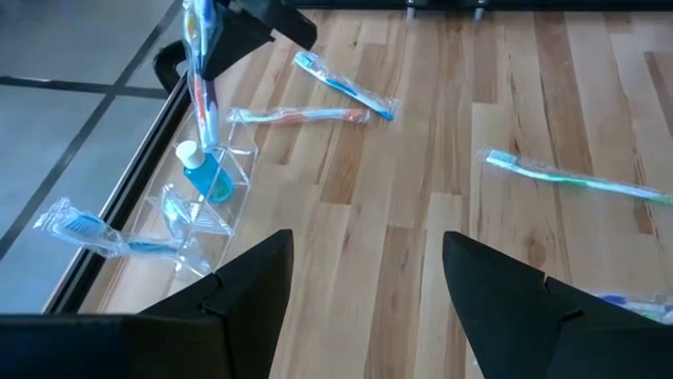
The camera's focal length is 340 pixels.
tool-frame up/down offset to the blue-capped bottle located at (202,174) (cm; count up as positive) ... -5.1
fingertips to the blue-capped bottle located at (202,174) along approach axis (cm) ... 25.4
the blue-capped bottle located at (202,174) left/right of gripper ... left
